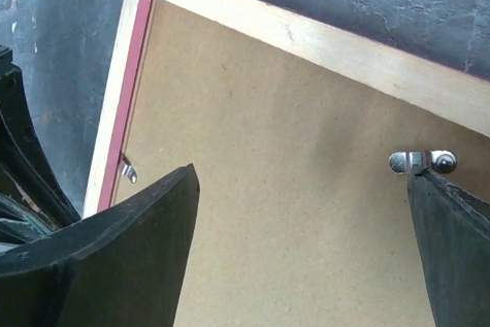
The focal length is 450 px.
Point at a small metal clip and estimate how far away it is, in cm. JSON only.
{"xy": [407, 162], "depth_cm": 15.8}
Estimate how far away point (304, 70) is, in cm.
18.1
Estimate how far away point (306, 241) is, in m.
0.185
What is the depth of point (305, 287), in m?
0.187
